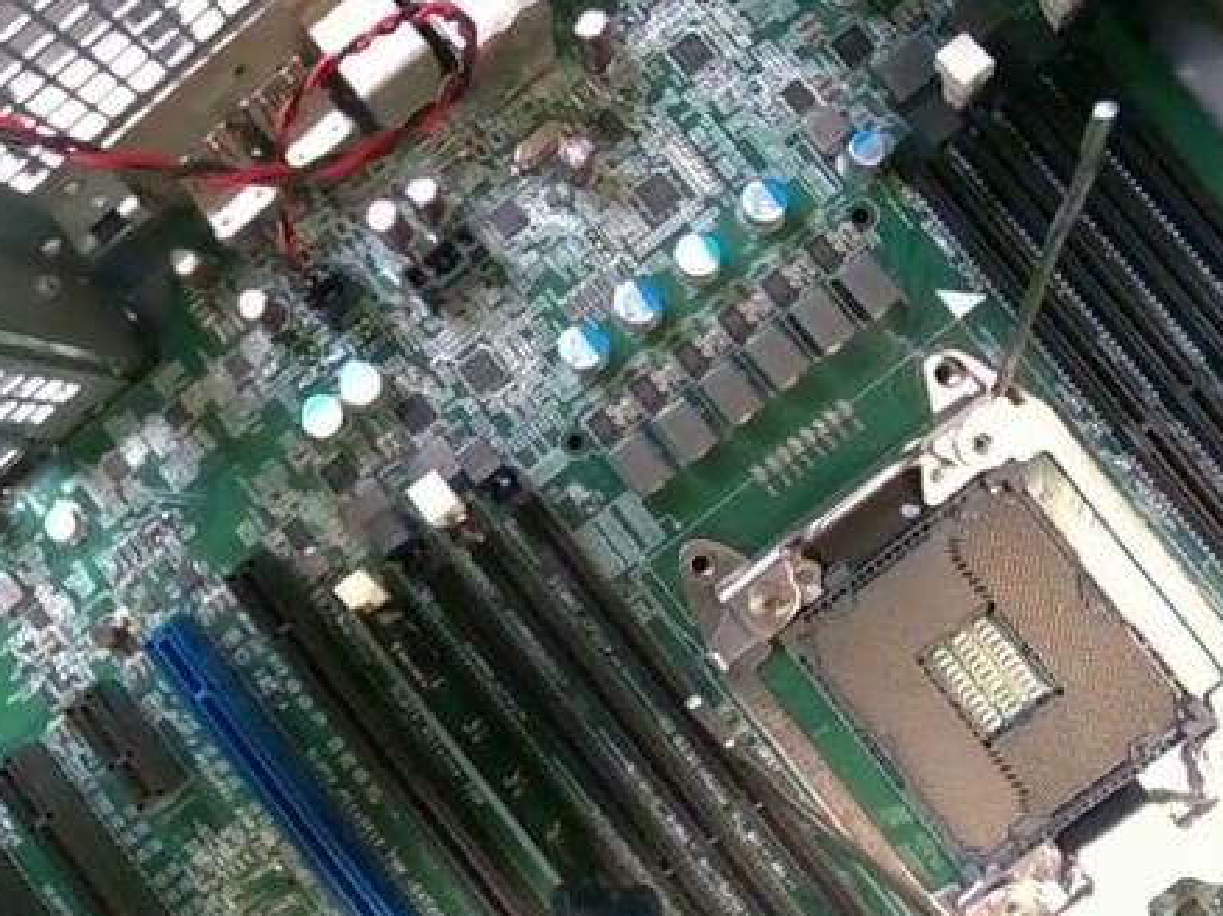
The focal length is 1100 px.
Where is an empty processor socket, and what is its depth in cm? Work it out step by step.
Position in the image: (995, 660)
Opposite edges: (891, 547), (1091, 806)
Apparent span = √((1091 − 891)² + (806 − 547)²) = 327 px
Actual span ≈ 5.8 cm
Distance from the camera = focal length × actual span ÷ apparent span = 1100 × 5.8 ÷ 327 = 19.5 cm
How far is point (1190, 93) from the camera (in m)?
0.194
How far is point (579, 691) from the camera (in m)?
0.204
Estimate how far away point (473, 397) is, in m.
0.210
